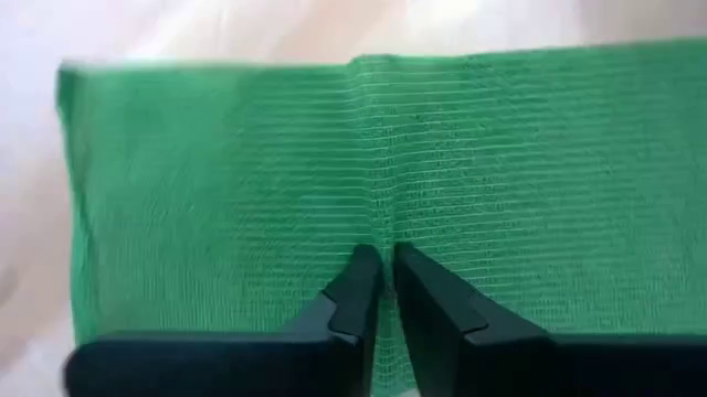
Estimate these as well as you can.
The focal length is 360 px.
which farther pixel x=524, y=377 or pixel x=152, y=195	Pixel x=152, y=195.
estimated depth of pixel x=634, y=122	0.11 metres.
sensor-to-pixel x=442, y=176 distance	0.11 metres.
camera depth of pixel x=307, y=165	0.11 metres.
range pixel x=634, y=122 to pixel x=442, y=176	0.06 metres.
